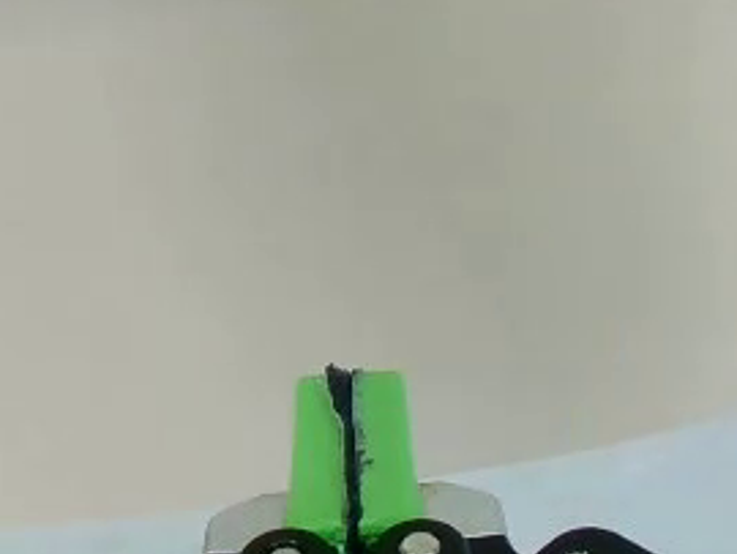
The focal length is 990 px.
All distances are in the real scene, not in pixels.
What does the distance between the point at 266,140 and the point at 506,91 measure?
10.6cm

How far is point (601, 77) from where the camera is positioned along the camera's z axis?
0.42 meters

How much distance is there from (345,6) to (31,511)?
1.115 feet

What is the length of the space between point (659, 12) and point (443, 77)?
99mm

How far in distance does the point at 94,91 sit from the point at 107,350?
0.453 feet

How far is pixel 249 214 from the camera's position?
44.0 centimetres

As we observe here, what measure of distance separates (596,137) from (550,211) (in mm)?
41

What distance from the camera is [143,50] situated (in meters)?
0.39

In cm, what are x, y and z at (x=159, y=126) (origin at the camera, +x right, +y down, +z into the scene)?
(-8.9, -6.4, 41.3)

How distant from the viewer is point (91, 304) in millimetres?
460

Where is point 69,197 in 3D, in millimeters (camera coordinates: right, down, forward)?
(-134, -34, 429)

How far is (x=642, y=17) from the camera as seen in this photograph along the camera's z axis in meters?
0.41

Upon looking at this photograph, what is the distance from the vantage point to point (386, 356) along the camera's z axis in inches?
19.35

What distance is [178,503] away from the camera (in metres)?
0.54

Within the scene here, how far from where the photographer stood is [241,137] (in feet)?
1.38

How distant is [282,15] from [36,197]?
0.461ft

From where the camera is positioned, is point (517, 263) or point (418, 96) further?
point (517, 263)

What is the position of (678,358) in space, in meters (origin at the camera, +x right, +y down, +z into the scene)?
(0.165, 0.046, 0.510)

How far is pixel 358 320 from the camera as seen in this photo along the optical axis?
1.567 ft

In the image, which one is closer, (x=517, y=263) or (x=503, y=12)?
(x=503, y=12)
